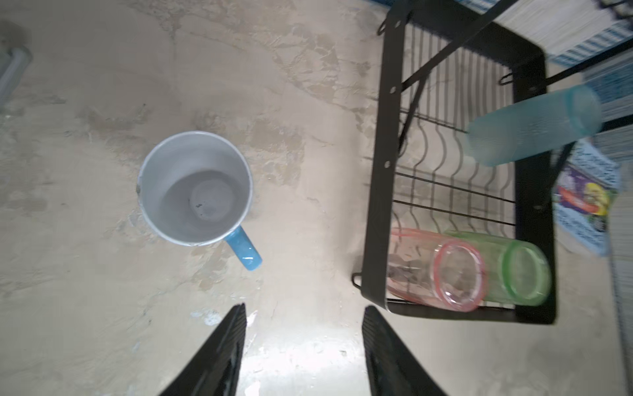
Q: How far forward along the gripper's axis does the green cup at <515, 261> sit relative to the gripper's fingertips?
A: 4.6 in
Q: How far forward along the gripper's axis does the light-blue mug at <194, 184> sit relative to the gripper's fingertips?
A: 7.0 in
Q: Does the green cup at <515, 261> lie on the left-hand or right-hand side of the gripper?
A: right
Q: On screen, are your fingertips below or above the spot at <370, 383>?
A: above
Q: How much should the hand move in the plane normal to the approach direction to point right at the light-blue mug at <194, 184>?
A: left 5.3 in and down 1.0 in
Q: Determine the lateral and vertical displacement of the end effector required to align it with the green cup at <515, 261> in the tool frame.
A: right 8.8 in and down 3.2 in
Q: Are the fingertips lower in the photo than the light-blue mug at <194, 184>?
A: yes
